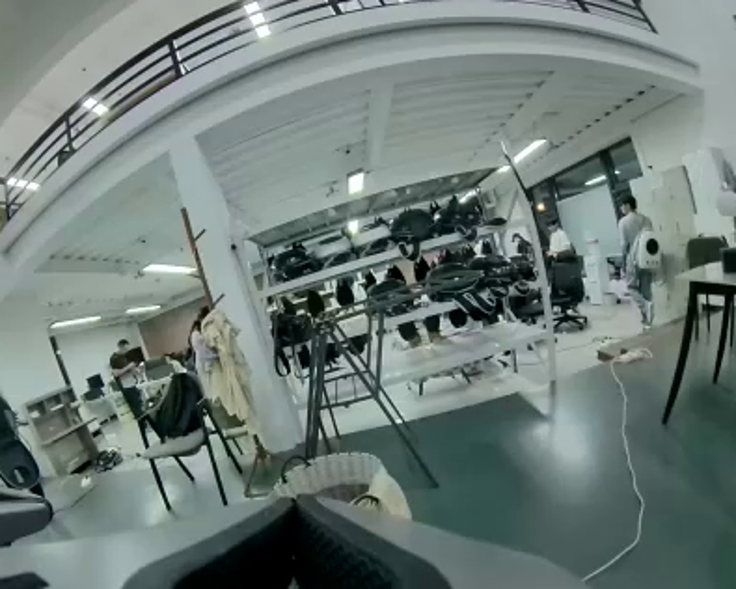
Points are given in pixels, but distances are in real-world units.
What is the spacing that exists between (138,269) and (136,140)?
9.868 ft

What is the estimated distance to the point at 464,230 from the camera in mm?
1931

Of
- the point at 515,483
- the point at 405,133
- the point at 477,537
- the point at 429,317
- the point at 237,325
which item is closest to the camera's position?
the point at 477,537

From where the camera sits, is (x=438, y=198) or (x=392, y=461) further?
(x=438, y=198)

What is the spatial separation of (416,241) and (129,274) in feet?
15.01

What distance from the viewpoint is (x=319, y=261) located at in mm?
2034

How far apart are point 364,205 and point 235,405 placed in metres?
1.73

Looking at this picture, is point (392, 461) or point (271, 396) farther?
point (271, 396)

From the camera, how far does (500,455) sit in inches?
50.92

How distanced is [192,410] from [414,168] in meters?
4.01

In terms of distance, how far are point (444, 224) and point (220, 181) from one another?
2439mm

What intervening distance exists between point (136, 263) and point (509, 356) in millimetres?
5375

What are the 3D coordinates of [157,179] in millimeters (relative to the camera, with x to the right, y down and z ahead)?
(-1900, -1209, 2205)

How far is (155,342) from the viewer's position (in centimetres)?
400.7

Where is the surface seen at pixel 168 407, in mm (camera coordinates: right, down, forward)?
(-1278, 693, 1413)

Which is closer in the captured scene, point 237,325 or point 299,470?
point 299,470

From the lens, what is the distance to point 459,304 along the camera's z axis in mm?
1884

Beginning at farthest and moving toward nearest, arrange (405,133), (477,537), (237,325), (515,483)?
(405,133)
(237,325)
(515,483)
(477,537)

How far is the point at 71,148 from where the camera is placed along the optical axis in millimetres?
1684

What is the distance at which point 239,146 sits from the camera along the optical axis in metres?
2.49

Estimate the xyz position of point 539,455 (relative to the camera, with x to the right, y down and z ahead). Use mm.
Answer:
(901, 740, 1208)

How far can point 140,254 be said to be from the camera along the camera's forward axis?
3537 millimetres

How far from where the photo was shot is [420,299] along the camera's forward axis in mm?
2186
